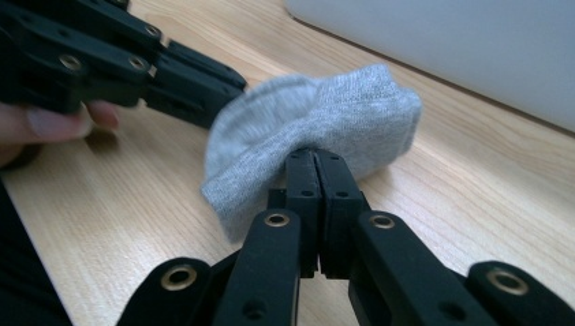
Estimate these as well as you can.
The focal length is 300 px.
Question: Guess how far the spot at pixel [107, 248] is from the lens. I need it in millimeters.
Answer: Approx. 131 mm

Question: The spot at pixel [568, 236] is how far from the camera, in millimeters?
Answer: Approx. 119 mm

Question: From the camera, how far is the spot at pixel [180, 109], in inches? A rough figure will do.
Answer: Approx. 5 in

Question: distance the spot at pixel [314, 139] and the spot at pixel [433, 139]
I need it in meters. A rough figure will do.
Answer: Approx. 0.08 m

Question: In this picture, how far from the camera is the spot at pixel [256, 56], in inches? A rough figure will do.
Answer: Approx. 8 in

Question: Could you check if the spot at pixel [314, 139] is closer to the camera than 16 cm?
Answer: Yep

